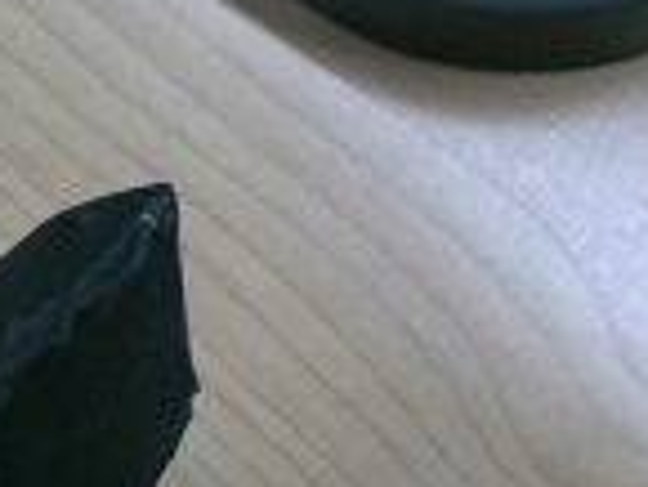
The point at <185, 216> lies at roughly 20.2 cm from the camera.
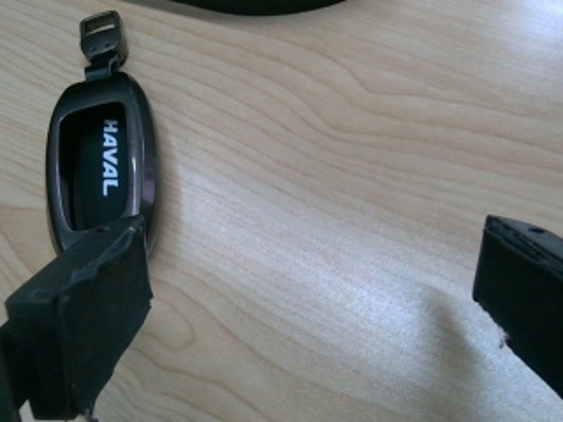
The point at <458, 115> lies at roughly 14.9 cm from the camera.
